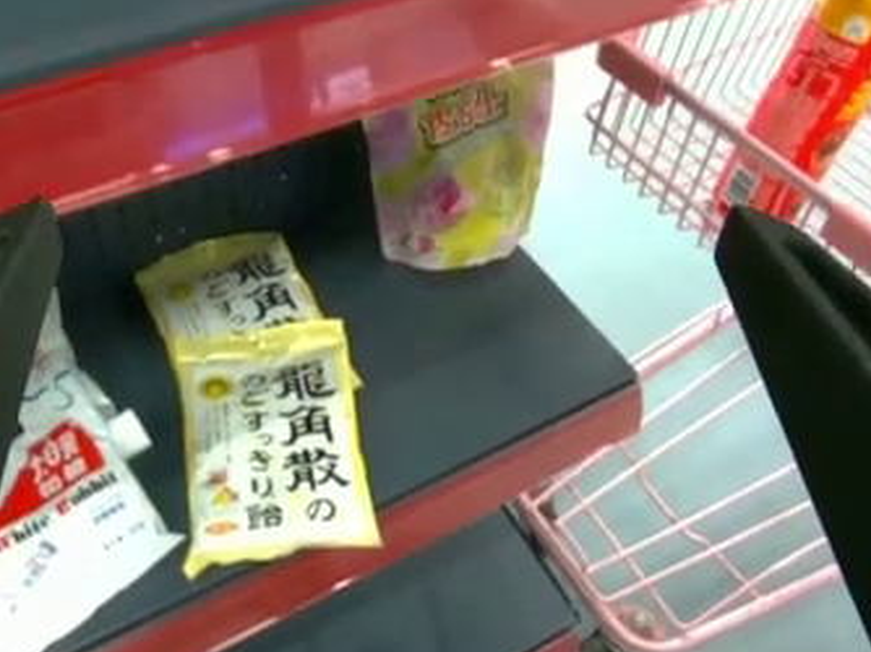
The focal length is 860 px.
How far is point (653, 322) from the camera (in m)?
1.43
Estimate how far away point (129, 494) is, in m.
0.58
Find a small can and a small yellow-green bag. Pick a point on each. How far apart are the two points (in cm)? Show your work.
Small can: at (827, 48), depth ≈ 56.7 cm
Small yellow-green bag: at (460, 165), depth ≈ 71.0 cm
Gap in the image plane ≈ 23.2 cm
Depth gap = 71.0 − 56.7 = 14.3 cm
Distance = √(gap in the image plane² + depth gap²) = √(23.2² + 14.3²) = 27.3 cm
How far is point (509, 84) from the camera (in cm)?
70.0
